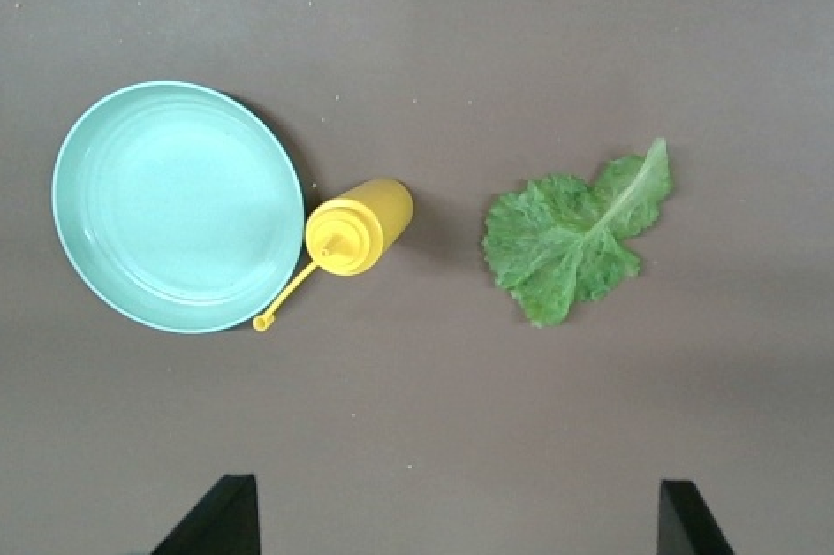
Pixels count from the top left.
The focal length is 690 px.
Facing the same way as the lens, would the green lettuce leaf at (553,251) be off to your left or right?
right
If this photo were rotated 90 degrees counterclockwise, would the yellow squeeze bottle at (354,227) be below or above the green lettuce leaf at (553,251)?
below
